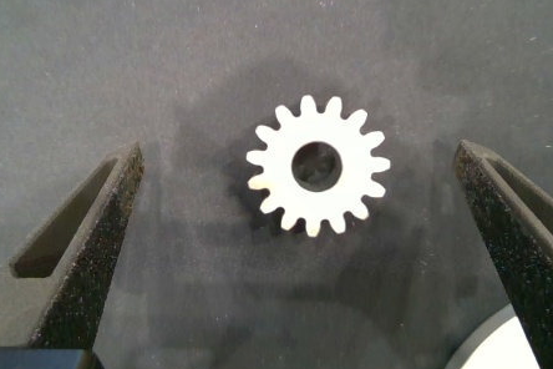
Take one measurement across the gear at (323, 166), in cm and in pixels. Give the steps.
True size ≈ 3.9 cm
Endpoints: (260, 166), (389, 166)
Size in the image = 389 − 260 = 129 px
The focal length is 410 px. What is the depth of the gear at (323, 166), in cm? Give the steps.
Depth = focal length × true size ÷ size in the image = 410 × 3.9 ÷ 129 = 12.4 cm
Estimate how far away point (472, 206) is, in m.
0.115
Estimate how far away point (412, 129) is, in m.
0.140
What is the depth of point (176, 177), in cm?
14.8
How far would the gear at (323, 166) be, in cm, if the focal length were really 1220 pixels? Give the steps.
Depth = focal length × true size ÷ size in the image = 1220 × 3.9 ÷ 129 = 36.9 cm
